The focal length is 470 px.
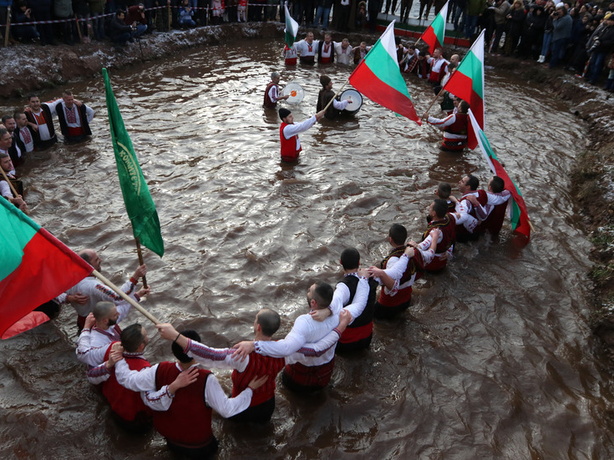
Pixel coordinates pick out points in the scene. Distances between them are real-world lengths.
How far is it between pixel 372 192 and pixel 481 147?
2.35 m

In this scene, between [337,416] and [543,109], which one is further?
[543,109]

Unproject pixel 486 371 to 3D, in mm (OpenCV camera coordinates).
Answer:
(2038, 1607, 5402)

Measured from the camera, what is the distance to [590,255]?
769 centimetres

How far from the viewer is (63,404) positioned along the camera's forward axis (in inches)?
179

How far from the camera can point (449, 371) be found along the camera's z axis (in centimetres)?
534

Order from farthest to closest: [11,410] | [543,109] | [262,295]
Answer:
[543,109] → [262,295] → [11,410]

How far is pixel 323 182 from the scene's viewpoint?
361 inches

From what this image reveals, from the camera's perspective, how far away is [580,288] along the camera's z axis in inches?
273

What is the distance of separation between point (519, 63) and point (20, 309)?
1809 centimetres

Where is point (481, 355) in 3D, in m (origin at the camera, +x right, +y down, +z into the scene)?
(2.06, 1.48, 5.62)

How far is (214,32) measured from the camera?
18818 mm

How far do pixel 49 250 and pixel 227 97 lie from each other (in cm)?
1026

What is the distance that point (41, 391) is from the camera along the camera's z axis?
4.67 m

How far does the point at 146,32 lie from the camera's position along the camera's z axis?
16866mm

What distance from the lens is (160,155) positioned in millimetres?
9693

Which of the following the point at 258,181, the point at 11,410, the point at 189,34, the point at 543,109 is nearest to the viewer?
the point at 11,410

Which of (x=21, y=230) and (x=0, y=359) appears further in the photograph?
(x=0, y=359)

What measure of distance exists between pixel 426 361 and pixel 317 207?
369cm

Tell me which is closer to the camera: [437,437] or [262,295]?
[437,437]

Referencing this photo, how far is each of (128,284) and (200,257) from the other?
2158 millimetres

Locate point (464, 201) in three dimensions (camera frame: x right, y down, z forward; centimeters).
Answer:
(242, -44, 732)

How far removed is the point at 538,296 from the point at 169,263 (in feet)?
17.4
